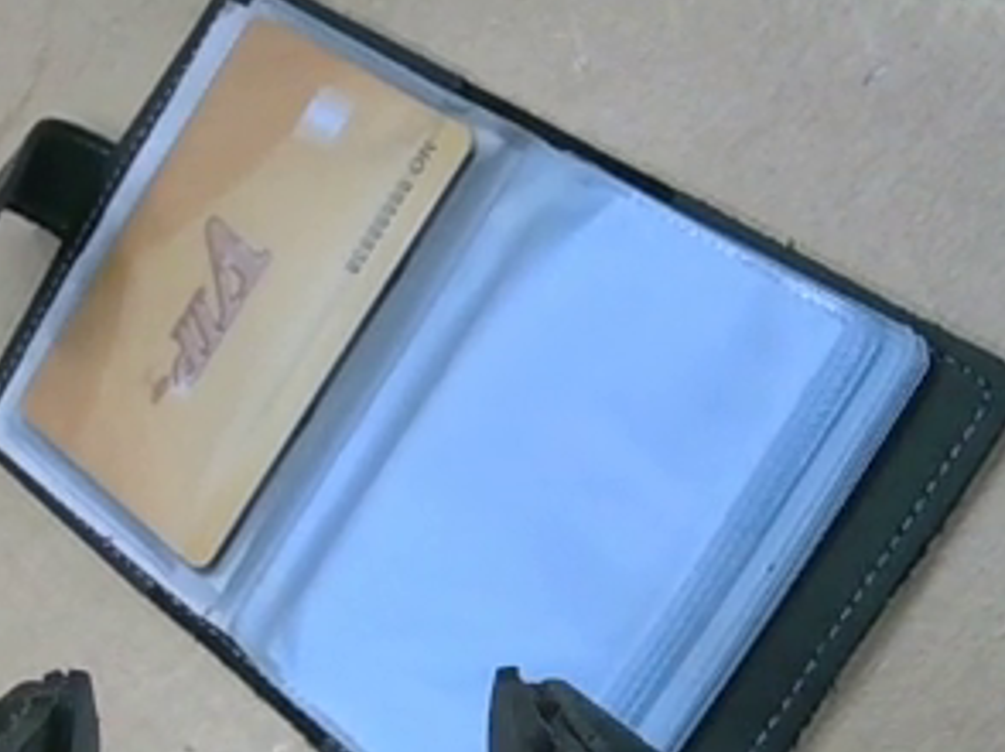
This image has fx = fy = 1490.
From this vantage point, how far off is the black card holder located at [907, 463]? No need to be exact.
20cm
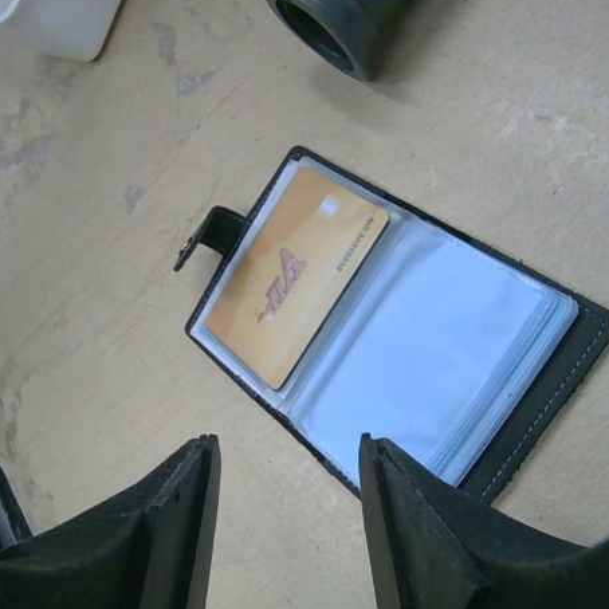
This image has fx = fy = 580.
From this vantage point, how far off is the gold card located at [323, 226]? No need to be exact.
25cm
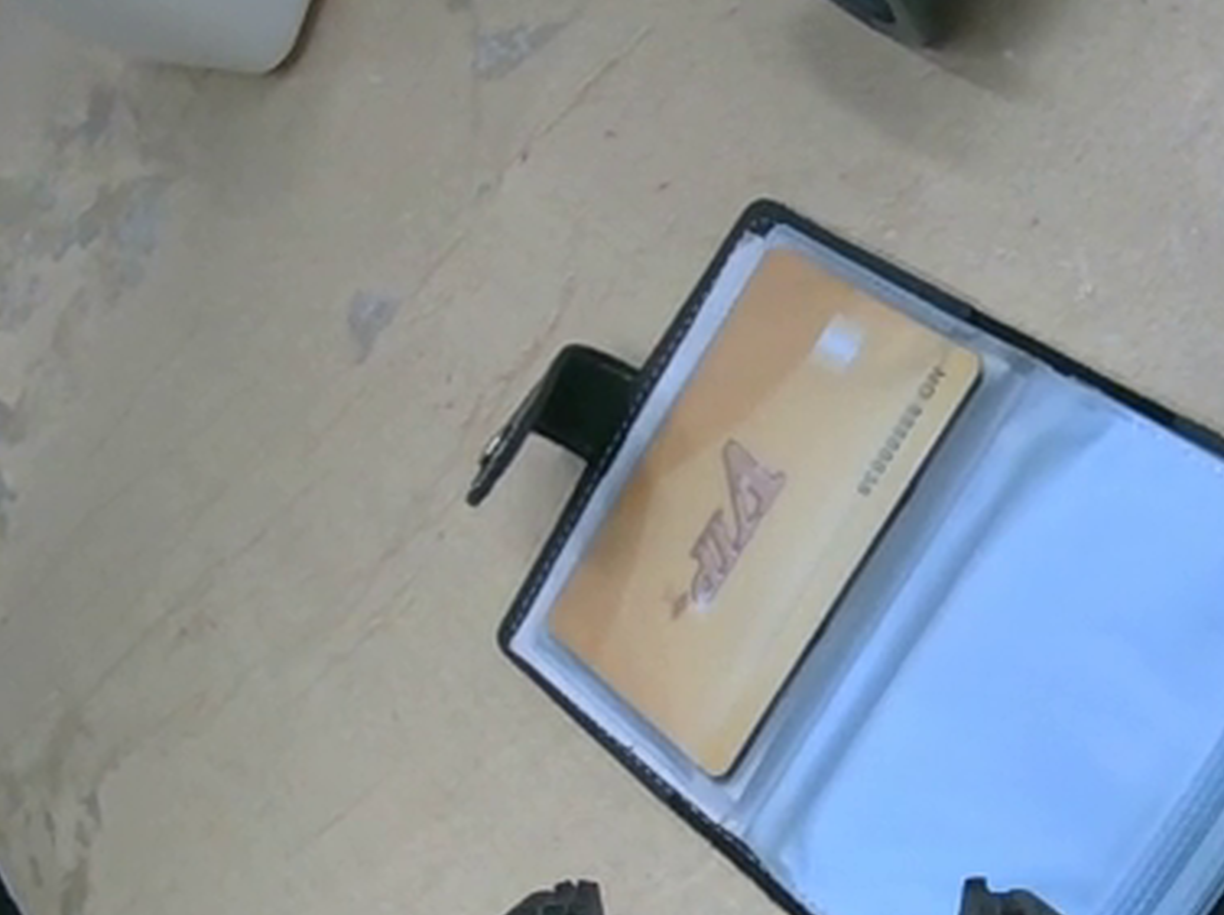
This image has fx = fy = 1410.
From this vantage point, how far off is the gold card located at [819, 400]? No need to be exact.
25cm
